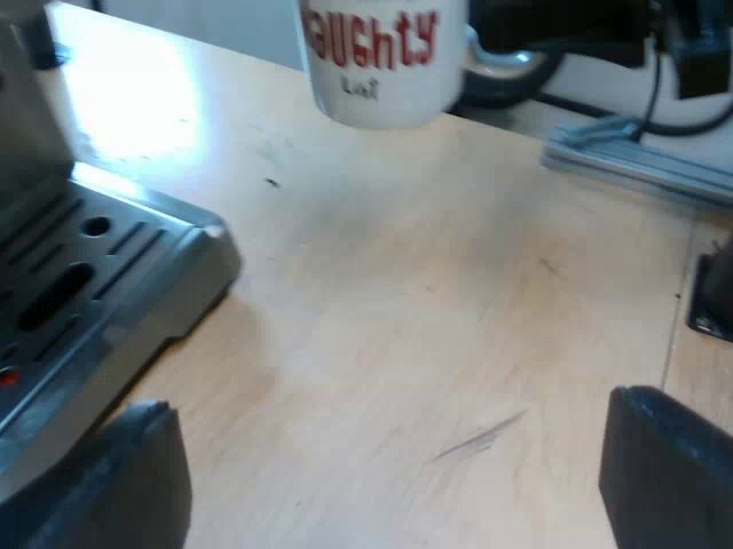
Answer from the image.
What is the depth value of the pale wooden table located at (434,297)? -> 492 mm
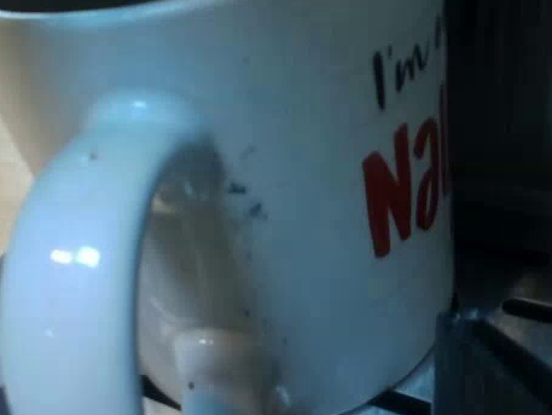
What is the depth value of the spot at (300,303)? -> 130 mm
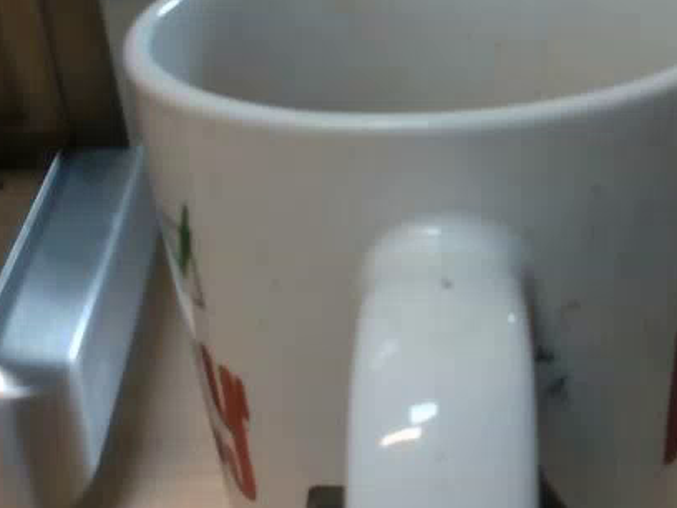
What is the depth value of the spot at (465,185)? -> 109 mm
